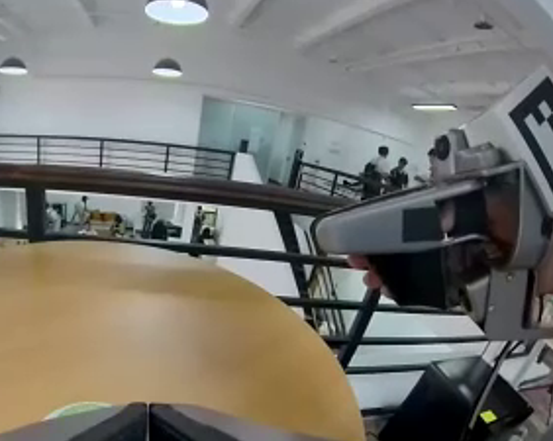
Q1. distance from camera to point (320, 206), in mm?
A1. 1079

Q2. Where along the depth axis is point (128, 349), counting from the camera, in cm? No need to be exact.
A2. 42

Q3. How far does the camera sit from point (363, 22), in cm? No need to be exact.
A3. 513

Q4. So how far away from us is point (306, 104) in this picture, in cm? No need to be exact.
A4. 744

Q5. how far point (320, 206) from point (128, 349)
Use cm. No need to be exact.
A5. 81

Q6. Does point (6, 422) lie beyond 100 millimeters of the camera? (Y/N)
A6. Y

